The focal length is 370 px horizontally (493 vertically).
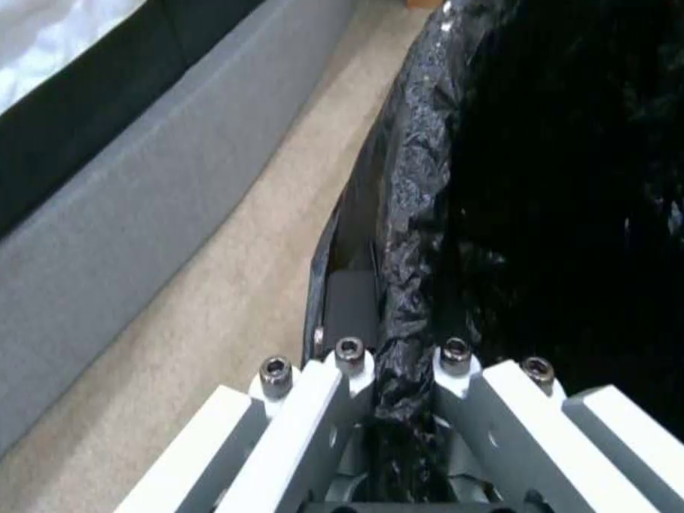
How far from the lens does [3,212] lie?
1.256 feet

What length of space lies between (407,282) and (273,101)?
66.4 centimetres

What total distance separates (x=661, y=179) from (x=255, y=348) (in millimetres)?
451

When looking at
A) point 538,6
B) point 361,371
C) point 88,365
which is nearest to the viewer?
point 361,371

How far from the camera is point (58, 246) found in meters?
0.439

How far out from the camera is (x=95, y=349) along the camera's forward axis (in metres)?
0.519

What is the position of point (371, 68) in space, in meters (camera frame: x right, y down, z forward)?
(0.072, -0.335, 0.876)

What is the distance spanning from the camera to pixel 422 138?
11.1 centimetres

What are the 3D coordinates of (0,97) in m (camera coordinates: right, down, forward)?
(-0.305, -0.107, 0.334)

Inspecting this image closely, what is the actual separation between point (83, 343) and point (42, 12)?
0.311m

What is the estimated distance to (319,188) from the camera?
2.203 ft

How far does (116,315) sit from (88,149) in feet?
0.596

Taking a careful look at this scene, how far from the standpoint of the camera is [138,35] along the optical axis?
1.501 feet

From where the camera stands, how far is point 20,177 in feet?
1.269

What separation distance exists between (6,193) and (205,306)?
248 mm

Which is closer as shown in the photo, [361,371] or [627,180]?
[361,371]

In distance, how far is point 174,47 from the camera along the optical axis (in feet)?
1.689

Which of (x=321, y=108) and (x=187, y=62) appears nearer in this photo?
(x=187, y=62)

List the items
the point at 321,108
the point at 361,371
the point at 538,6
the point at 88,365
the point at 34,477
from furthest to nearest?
the point at 321,108 > the point at 88,365 > the point at 34,477 > the point at 538,6 > the point at 361,371

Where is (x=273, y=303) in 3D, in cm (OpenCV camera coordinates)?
(-10.0, 5.2, 54.9)

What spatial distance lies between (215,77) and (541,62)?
1.693 ft

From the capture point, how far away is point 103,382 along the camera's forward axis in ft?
1.674

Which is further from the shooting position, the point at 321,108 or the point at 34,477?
the point at 321,108
